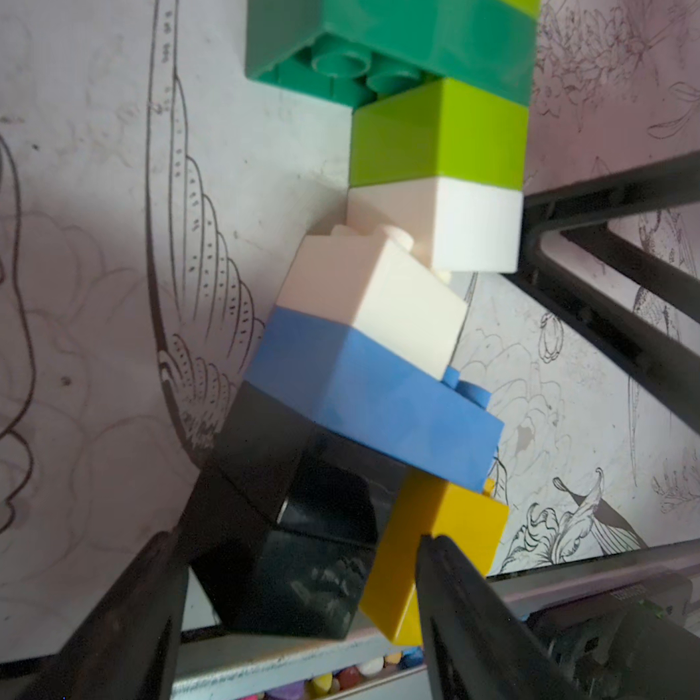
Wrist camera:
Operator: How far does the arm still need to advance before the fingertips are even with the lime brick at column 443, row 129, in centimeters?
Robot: 4.0 cm
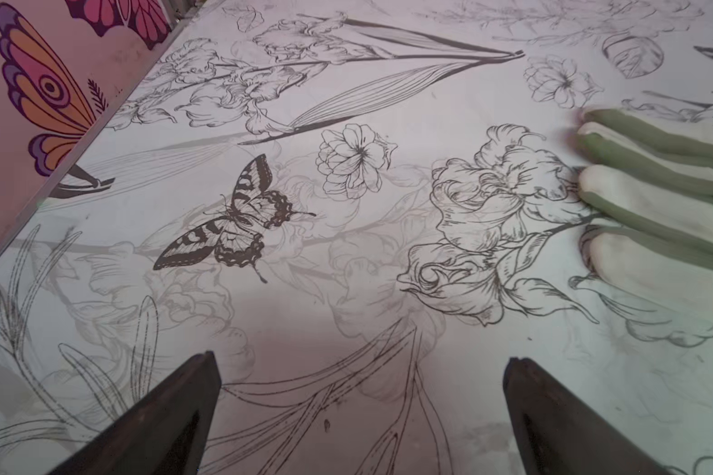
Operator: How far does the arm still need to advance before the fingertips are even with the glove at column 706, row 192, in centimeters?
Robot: 8.6 cm
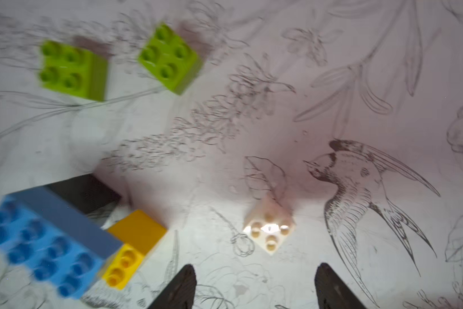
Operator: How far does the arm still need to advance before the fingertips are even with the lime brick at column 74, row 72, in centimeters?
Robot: 8.4 cm
